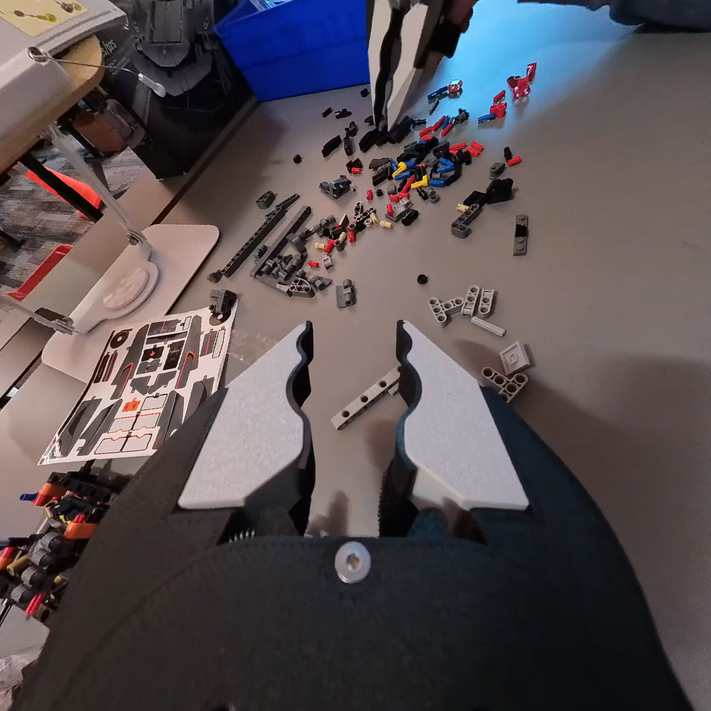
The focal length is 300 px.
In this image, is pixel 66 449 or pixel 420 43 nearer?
pixel 66 449

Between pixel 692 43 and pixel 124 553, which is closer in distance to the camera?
pixel 124 553

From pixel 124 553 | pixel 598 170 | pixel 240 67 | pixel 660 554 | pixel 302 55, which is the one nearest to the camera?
pixel 124 553

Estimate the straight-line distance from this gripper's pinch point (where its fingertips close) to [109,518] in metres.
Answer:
0.12

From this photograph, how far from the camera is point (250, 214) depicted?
36.9 cm

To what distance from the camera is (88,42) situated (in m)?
0.27

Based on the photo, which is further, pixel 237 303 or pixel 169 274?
pixel 169 274

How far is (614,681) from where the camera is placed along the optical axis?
0.125 feet

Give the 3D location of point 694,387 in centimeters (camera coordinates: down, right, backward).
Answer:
(1.7, 17.7, -15.5)

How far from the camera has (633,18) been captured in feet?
0.96

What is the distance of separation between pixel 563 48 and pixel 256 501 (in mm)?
518

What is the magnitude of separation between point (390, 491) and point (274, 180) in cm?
39.5

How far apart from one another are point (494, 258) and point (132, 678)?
26.3 centimetres

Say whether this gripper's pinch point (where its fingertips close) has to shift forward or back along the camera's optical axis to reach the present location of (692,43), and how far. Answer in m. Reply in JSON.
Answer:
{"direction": "forward", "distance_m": 0.119}

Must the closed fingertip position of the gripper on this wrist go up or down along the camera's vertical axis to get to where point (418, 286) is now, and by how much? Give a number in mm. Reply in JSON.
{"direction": "up", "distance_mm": 40}

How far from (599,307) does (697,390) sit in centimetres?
6.3

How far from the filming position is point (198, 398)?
0.25 meters

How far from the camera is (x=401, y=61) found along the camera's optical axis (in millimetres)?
300

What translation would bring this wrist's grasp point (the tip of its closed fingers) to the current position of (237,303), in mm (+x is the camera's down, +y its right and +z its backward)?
(-37, -118, -147)

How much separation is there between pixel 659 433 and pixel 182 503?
0.21m

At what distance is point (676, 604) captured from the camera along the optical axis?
0.12 meters

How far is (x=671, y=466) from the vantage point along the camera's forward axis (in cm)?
14.4

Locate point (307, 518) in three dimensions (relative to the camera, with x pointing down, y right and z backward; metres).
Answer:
(0.101, -0.030, -0.184)

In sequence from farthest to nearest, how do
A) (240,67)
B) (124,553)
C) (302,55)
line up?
1. (240,67)
2. (302,55)
3. (124,553)

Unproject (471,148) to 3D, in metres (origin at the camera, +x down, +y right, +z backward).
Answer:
(-0.208, 0.117, -0.299)

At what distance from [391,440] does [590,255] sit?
188mm

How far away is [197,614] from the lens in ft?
0.14
